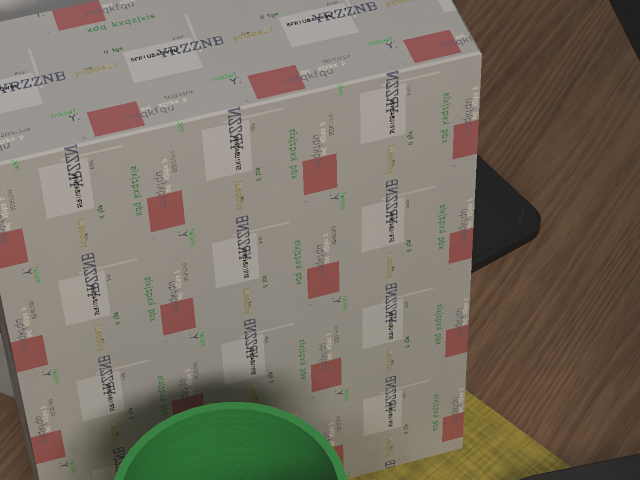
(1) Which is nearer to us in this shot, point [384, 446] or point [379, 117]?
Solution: point [379, 117]
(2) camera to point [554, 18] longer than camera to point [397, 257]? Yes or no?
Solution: Yes.
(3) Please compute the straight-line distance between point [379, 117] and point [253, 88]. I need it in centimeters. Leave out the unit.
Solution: 4.4
